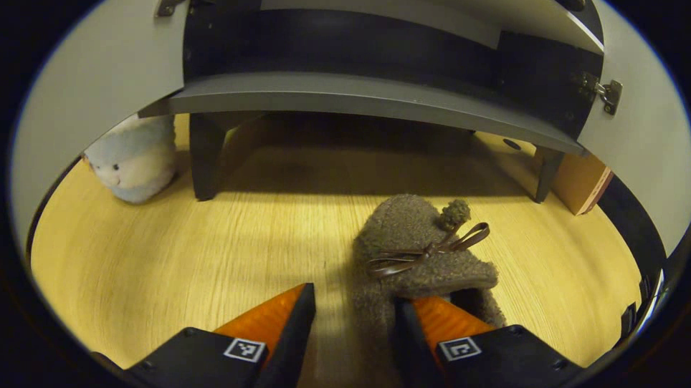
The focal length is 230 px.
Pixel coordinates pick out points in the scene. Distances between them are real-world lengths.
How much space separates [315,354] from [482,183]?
325 millimetres

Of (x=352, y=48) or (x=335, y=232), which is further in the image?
(x=352, y=48)

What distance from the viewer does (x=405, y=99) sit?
0.149 metres

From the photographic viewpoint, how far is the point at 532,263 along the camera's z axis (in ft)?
0.629

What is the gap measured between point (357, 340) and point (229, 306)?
0.100m

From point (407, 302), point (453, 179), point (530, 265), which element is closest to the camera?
point (407, 302)

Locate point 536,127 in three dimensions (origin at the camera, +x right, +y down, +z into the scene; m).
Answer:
(0.221, -0.086, 0.186)

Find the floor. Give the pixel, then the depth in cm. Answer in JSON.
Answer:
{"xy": [334, 255], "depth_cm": 19.2}

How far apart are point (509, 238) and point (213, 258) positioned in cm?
31.9

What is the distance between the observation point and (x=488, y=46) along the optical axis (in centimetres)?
31.5

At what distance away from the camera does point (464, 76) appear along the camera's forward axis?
0.376m

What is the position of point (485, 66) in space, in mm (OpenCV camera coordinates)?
(298, -309, 348)

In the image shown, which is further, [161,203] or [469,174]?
[469,174]

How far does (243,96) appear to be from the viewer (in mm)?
126

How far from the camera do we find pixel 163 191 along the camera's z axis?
0.218m

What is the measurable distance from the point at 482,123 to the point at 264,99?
0.560ft

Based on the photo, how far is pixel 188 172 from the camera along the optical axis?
24.9 cm

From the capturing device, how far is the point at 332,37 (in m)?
0.312
